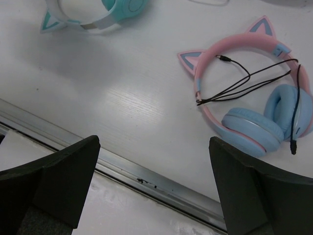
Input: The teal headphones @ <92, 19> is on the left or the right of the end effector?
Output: Left.
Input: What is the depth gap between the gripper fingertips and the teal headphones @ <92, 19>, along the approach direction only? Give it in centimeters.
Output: Estimated 27 cm.
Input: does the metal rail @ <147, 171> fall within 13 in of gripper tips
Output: yes
